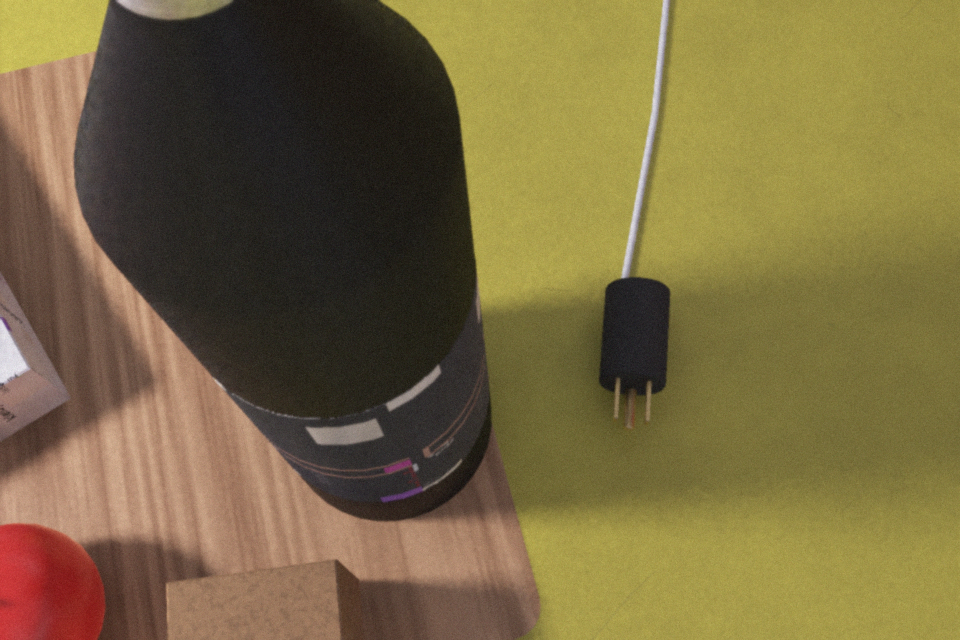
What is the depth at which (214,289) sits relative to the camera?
0.221m

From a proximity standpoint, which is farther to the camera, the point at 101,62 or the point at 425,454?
the point at 425,454

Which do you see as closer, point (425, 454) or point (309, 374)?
point (309, 374)

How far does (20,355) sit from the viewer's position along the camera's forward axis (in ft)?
1.411

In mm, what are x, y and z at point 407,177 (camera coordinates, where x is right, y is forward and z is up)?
(-15, 223, 30)

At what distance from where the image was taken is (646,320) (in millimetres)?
437

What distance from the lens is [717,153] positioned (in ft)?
1.635

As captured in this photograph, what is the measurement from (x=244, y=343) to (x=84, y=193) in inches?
1.86

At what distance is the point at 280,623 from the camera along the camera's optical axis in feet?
1.227

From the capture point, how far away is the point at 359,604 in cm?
42.4

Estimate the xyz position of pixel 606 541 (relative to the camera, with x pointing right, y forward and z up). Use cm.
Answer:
(5.2, 43.6, -9.0)

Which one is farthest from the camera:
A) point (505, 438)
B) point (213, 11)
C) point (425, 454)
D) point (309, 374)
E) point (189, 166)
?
point (505, 438)

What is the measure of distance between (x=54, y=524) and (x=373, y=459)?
0.181 meters

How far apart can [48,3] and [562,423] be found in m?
0.341

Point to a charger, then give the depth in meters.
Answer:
(634, 343), 0.434 meters

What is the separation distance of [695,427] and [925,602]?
0.112m

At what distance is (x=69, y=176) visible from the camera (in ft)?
1.666

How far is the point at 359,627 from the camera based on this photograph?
41.5cm
